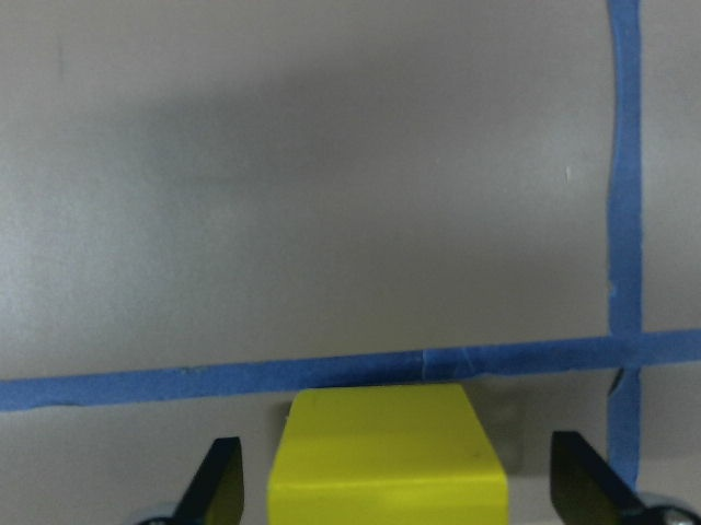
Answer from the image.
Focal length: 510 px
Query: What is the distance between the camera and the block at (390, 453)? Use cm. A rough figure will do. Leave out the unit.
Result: 12
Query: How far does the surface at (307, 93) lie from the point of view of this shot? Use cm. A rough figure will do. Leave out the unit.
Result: 14
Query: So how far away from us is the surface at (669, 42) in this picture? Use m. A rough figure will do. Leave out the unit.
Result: 0.14
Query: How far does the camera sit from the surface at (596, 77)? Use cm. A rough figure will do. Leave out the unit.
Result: 14
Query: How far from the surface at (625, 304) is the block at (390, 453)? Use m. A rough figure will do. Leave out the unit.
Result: 0.09
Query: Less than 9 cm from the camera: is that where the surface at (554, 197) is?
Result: no
